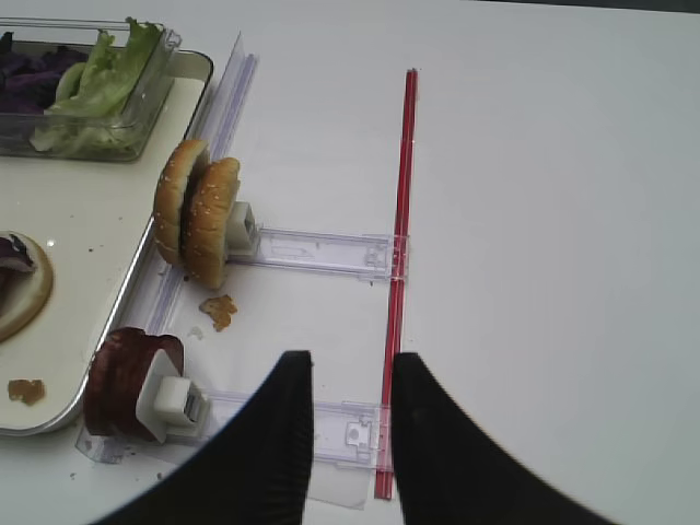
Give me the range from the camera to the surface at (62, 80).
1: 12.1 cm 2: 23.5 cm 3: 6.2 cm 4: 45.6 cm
4
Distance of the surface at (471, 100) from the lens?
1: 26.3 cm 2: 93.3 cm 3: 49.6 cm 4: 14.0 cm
3
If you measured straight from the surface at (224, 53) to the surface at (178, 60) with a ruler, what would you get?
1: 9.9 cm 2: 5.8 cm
2
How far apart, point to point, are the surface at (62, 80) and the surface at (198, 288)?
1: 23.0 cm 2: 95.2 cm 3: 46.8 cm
1
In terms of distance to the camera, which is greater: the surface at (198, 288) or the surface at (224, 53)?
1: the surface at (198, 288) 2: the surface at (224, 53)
2
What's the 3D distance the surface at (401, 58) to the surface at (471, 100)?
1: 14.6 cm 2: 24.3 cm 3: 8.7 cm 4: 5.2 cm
3
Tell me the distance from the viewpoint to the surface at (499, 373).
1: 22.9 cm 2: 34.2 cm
2
